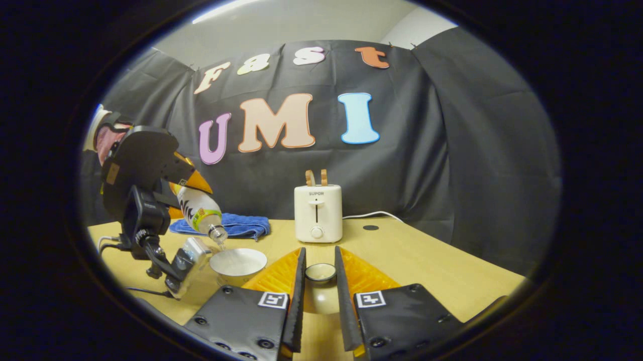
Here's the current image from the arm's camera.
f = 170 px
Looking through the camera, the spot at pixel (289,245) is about 15.9 in away.
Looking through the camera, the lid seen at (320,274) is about 4.5 in away.
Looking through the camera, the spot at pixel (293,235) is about 19.5 in away.
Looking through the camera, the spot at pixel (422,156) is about 23.5 in away.
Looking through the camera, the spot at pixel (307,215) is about 16.1 in away.
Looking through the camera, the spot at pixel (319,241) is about 15.9 in away.
